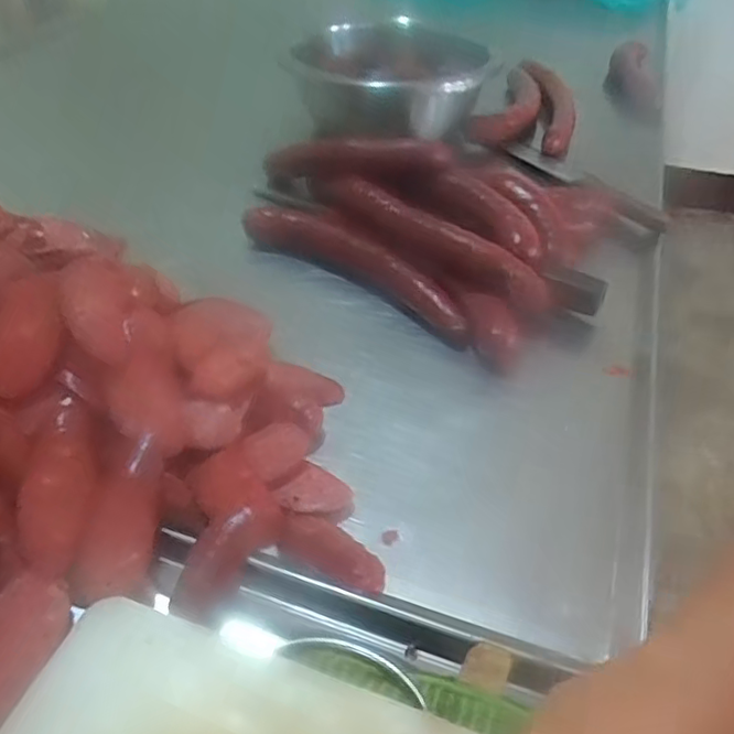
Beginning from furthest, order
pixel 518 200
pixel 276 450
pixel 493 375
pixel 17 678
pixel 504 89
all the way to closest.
pixel 504 89 > pixel 518 200 > pixel 493 375 > pixel 276 450 > pixel 17 678

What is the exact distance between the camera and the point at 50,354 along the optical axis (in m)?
0.42

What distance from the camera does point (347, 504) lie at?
434 mm

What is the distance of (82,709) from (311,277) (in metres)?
0.41

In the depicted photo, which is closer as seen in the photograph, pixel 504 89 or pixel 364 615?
pixel 364 615

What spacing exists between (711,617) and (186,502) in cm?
28.8

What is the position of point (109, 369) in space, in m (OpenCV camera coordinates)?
(-0.168, 0.002, 0.430)

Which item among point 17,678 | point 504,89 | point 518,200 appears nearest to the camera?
point 17,678

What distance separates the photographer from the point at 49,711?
32.7 centimetres

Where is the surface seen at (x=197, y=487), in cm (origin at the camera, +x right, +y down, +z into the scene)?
(-10.6, 7.6, 41.3)

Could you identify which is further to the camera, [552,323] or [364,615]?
[552,323]

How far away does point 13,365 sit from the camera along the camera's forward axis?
410mm

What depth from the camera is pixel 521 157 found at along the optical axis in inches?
33.36

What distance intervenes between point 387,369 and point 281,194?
30.3cm

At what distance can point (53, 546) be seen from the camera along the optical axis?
385 mm

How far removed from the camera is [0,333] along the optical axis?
41.4cm

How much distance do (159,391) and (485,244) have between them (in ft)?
0.98

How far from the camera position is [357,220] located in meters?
0.64

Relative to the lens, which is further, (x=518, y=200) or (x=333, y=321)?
(x=518, y=200)

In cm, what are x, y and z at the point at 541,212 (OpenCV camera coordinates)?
(17.2, -15.3, 64.9)

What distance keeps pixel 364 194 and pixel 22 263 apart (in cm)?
30.7

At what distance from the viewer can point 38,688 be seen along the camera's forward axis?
33.5 centimetres

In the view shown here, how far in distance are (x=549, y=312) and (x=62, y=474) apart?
0.40 metres
